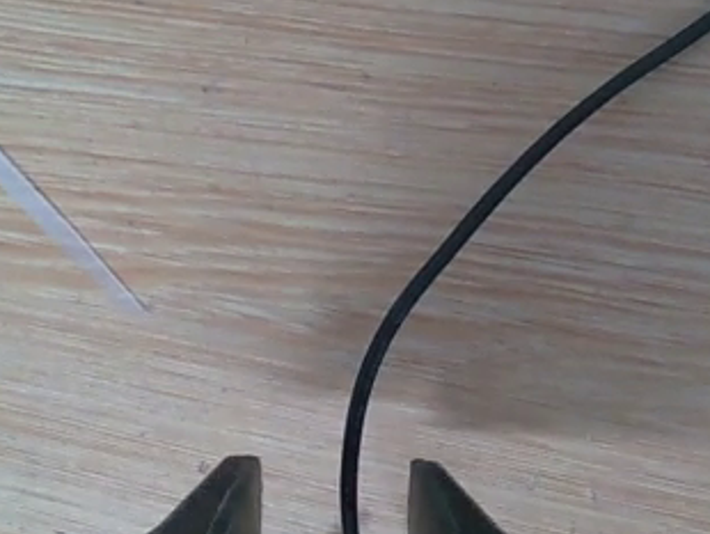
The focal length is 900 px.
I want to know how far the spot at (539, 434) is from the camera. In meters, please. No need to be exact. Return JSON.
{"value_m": 0.16}

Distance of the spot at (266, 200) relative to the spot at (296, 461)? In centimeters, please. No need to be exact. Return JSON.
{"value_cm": 5}

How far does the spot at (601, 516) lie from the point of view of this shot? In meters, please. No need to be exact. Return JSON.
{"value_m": 0.16}

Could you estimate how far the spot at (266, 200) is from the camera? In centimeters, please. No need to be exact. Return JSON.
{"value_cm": 16}

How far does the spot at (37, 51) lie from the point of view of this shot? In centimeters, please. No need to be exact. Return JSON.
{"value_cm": 16}

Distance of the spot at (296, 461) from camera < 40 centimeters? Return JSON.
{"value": true}

